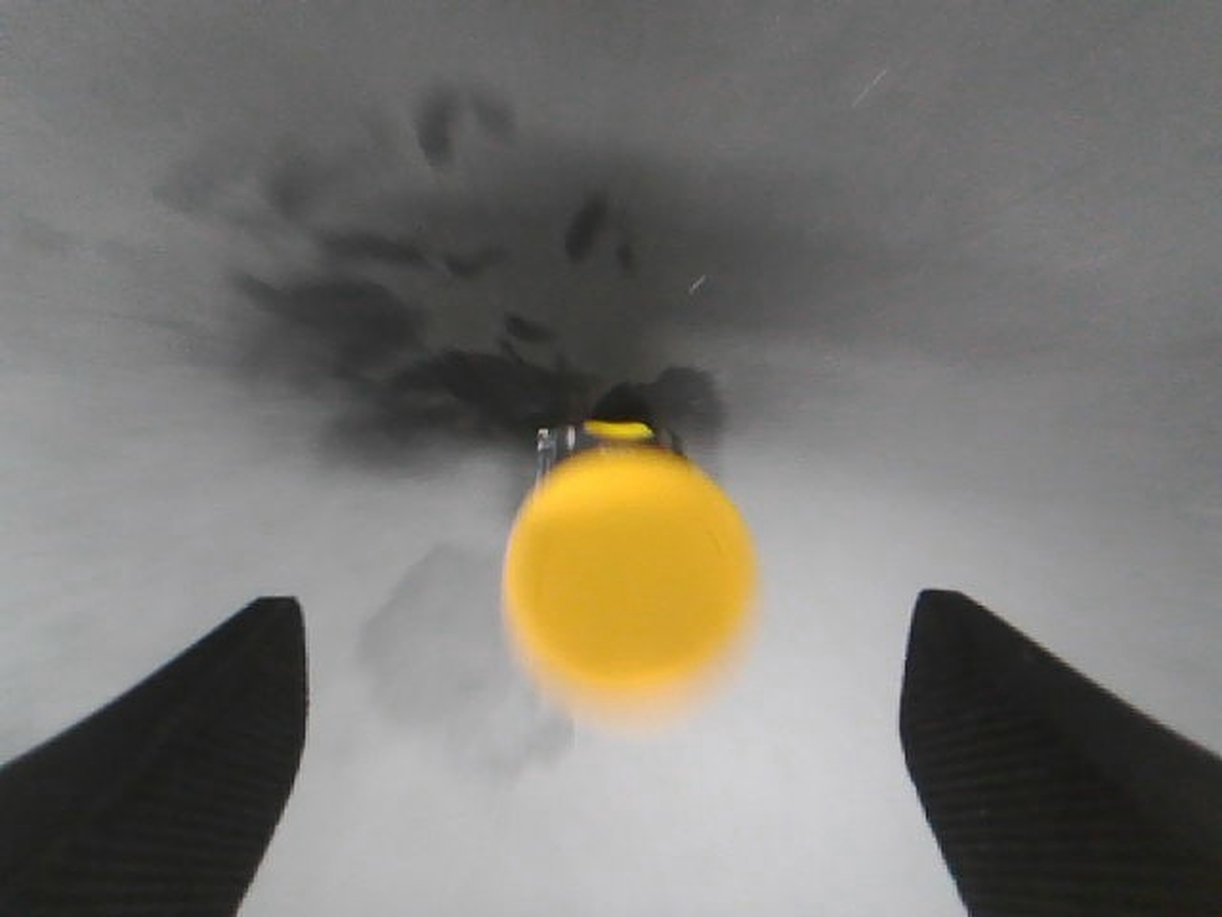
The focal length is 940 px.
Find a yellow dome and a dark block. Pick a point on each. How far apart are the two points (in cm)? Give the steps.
Yellow dome: at (631, 558), depth ~ 13.0 cm
Dark block: at (146, 810), depth ~ 7.9 cm
Difference across the image ~ 4.4 cm
Depth difference = 13.0 - 7.9 = 5.1 cm
Straight-line distance = sqrt(difference across the image**2 + depth difference**2) = sqrt(4.4**2 + 5.1**2) = 6.7 cm
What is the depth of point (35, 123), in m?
0.190
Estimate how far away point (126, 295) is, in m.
0.194
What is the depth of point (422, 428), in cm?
20.0
